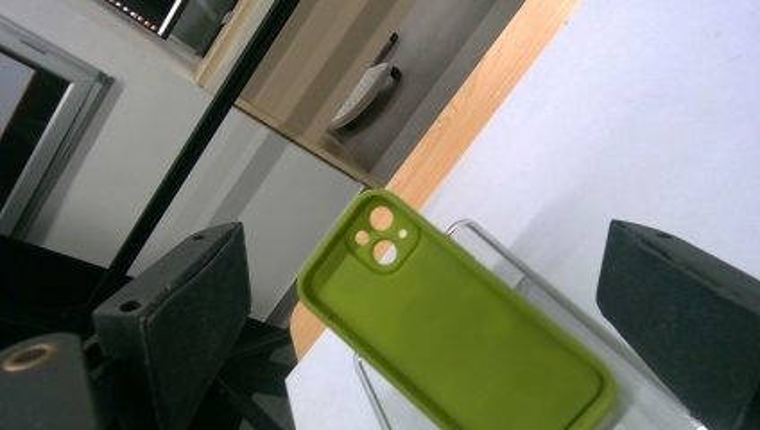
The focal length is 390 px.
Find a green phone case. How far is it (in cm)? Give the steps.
Pixel: (454, 337)
Edge pixels: (407, 396), (501, 281)
Size in pixels = √((501 - 407)² + (396 - 281)²) = 149 px
Actual size ≈ 7.6 cm
Distance from the camera = focal length · actual size / size in pixels = 390 · 7.6 / 149 = 19.9 cm
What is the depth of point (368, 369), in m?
0.304
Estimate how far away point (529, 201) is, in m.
0.265
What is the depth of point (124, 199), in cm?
119.3
